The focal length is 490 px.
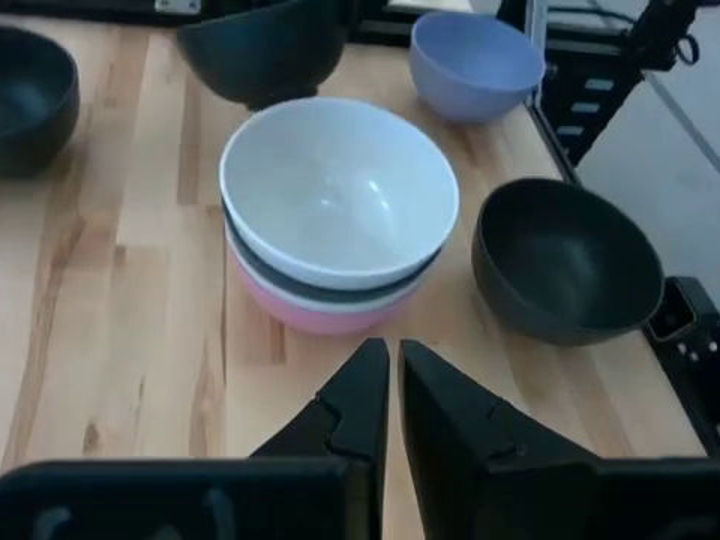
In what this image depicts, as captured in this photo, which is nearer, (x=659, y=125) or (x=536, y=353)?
(x=536, y=353)

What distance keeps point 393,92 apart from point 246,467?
59.2 cm

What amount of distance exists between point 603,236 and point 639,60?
429 millimetres

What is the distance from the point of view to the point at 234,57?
350 mm

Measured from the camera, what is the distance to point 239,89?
373 mm

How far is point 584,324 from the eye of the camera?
1.285 ft

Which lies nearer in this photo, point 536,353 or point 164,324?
point 164,324

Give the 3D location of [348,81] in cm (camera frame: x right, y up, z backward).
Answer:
(-1.4, 22.2, -57.5)

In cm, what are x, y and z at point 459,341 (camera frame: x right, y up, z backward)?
(8.1, -5.8, -39.7)

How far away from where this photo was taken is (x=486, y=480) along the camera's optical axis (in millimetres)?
55

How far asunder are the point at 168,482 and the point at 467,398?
0.169 feet

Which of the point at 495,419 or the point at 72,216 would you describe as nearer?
the point at 495,419

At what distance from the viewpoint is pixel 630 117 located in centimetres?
208.3

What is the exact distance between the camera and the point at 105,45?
52.9 centimetres

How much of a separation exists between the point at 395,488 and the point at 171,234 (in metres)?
0.265

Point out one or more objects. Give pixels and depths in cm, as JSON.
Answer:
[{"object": "pink bowl", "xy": [311, 317], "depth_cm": 30.8}]

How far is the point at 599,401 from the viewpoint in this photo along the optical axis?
389mm

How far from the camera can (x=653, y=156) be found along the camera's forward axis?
1945mm
